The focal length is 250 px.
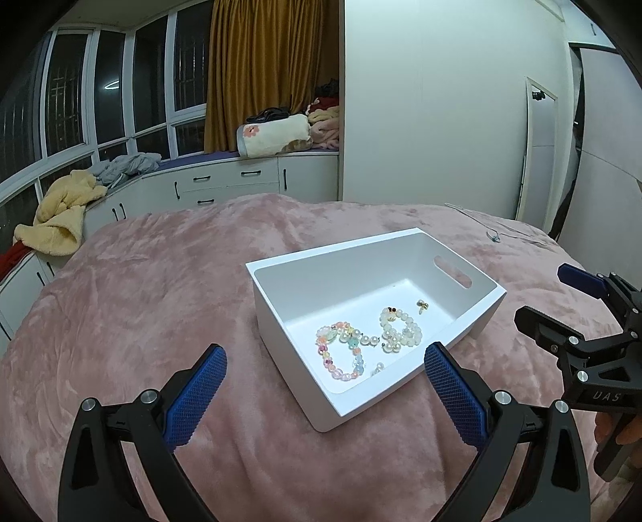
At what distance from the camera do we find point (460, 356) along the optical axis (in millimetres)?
299

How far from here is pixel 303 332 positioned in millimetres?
318

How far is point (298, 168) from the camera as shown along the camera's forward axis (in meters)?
1.41

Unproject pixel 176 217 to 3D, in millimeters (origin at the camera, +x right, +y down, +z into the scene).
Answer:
(-431, -176, 617)

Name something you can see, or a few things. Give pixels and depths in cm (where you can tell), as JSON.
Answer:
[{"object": "white box", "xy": [469, 316], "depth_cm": 22.5}, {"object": "pearl bracelet", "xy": [401, 332]}, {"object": "small earring", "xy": [423, 306], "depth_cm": 37.9}, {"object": "pastel bead bracelet", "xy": [342, 353]}, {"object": "pink blanket", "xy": [139, 301], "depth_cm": 36.5}]

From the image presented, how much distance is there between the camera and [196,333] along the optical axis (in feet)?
0.87

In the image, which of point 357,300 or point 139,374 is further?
point 357,300

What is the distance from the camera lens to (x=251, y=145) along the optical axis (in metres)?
1.27

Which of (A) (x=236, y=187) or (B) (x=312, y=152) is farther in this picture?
(A) (x=236, y=187)

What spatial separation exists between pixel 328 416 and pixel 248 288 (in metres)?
0.21

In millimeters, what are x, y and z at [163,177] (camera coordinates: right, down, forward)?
(-1133, -702, 1372)

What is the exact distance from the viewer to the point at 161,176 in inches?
53.88

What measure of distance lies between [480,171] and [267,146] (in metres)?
1.27

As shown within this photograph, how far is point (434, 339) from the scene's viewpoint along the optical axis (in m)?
0.20

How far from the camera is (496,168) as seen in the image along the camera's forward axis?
3.676 ft

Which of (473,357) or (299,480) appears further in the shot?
(473,357)

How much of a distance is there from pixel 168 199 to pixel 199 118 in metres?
0.86

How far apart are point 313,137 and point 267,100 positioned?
2.345 feet
